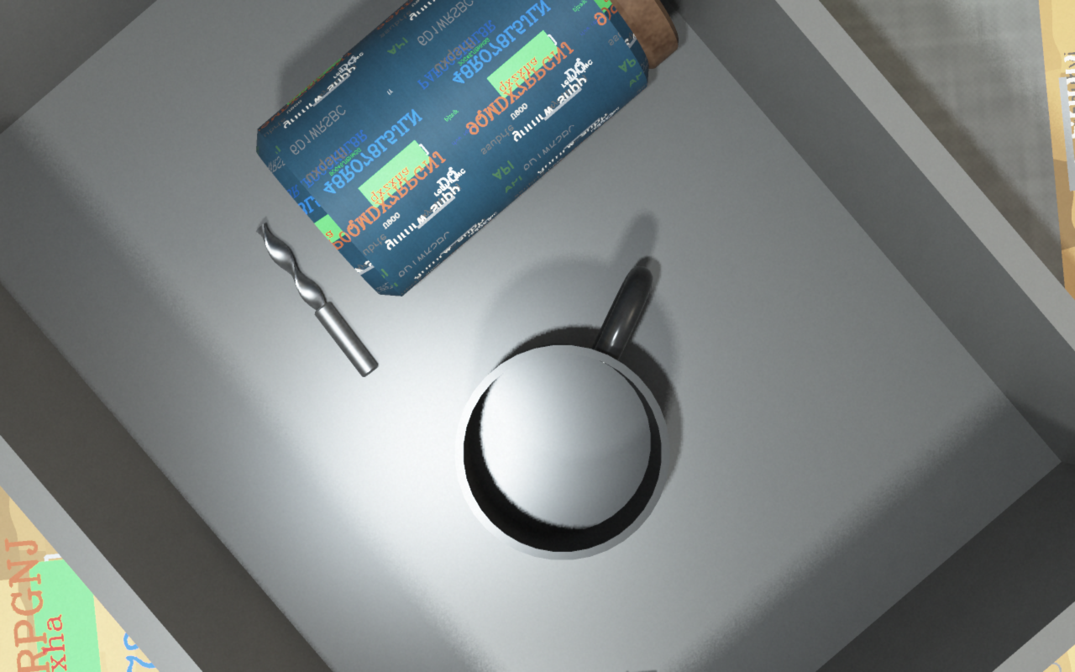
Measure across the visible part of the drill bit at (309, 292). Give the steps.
True span ≈ 7.3 cm
Opposite edges: (260, 227), (370, 372)
Span in the image = sqrt((370 - 260)^2 + (372 - 227)^2) = 182 px
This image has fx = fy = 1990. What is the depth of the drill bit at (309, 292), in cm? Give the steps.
Distance = focal length * true span / span in the image = 1990 * 7.3 / 182 = 79.8 cm
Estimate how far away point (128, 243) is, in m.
0.80
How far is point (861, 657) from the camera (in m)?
0.77
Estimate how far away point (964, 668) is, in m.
0.66
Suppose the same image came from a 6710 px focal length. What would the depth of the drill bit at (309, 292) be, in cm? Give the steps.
Distance = focal length * true span / span in the image = 6710 * 7.3 / 182 = 269.1 cm
